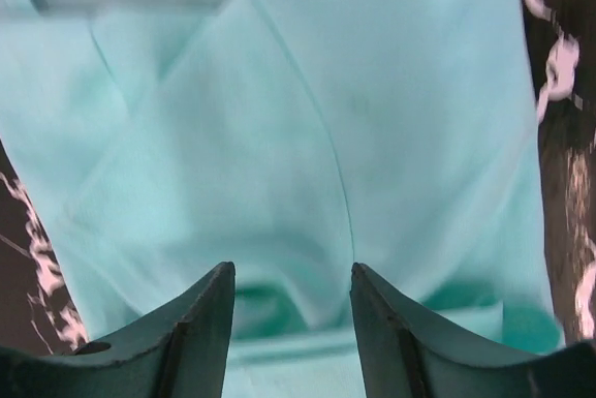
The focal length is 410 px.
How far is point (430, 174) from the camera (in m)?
0.170
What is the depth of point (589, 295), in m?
0.174
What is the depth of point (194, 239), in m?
0.193
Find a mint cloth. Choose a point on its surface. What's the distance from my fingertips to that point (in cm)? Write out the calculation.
Where the fingertips would meet: pixel (290, 272), depth ≈ 14.9 cm
Mint cloth: pixel (294, 124), depth ≈ 17.6 cm
Ahead = object depth - fingertip depth = 17.6 - 14.9 = 2.7 cm
Right of the fingertips ≈ 0.2 cm
Down from the fingertips ≈ -6.0 cm
Total distance = √(ahead² + right² + down²) = √(2.7² + 0.2² + (-6.0)²) = 6.6 cm
